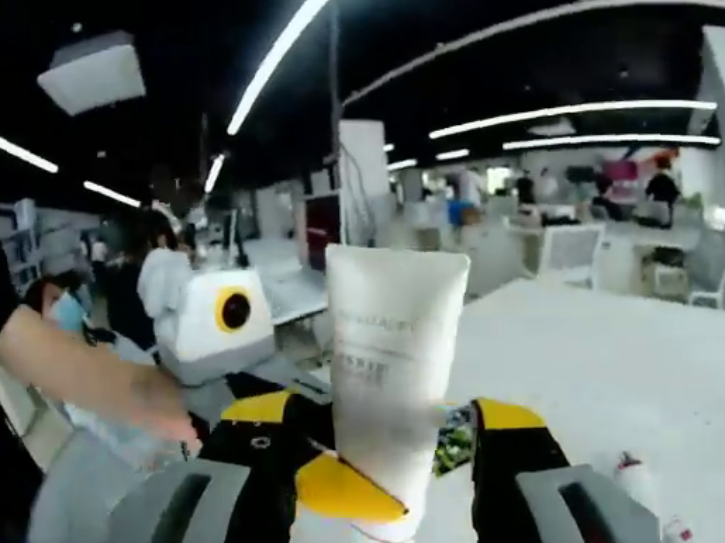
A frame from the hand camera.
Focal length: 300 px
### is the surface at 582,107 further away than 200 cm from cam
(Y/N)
Y

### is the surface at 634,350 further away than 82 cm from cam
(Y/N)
N

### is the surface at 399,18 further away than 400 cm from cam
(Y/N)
N

